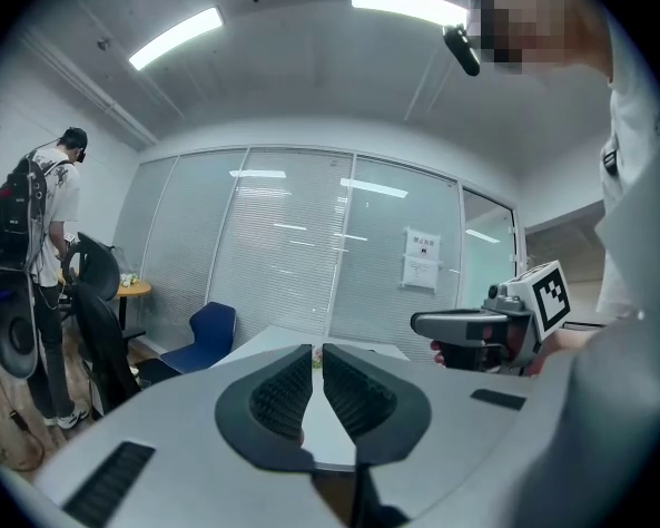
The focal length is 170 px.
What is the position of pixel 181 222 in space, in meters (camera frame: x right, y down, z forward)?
(-1.550, -0.446, 1.380)

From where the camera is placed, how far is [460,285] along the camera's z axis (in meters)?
1.322

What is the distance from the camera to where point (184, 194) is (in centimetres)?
141.7

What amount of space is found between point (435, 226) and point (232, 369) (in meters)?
1.721

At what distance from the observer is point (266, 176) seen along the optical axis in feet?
4.710

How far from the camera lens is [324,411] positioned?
438mm

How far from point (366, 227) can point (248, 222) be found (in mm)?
1030

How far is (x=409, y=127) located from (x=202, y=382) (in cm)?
240.5

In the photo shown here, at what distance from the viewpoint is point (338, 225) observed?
137.9 centimetres

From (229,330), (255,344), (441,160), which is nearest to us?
(255,344)

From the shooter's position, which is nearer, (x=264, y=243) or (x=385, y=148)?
(x=264, y=243)

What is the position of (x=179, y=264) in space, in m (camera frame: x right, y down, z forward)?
(-1.502, 0.004, 1.332)

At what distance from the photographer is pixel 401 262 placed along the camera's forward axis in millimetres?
1350

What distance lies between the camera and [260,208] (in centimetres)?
139.2

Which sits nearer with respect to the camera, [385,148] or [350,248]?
[350,248]

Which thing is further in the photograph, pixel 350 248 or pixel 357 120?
pixel 357 120

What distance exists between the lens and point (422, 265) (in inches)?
52.89

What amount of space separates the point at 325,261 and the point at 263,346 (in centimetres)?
77.6

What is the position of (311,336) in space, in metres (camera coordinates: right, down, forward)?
(-0.136, 0.539, 1.176)

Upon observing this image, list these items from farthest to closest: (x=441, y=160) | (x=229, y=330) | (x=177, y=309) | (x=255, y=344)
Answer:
(x=441, y=160), (x=177, y=309), (x=229, y=330), (x=255, y=344)

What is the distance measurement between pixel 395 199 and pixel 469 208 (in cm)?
87.1

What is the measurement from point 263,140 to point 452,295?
7.882ft

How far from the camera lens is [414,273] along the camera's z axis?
4.380 ft
